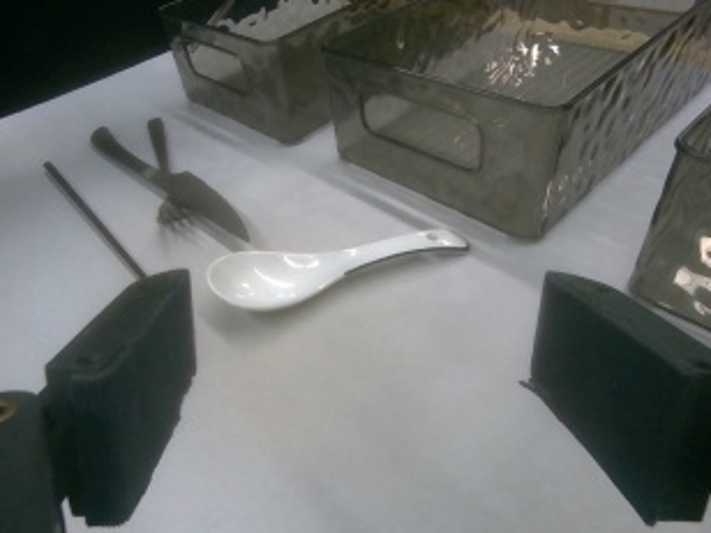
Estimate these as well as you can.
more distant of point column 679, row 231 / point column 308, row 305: Point column 308, row 305.
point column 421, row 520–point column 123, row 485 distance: 5.3 inches.
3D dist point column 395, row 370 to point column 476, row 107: 5.0 inches.
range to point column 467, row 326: 9.3 inches.
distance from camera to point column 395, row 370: 8.7 inches.
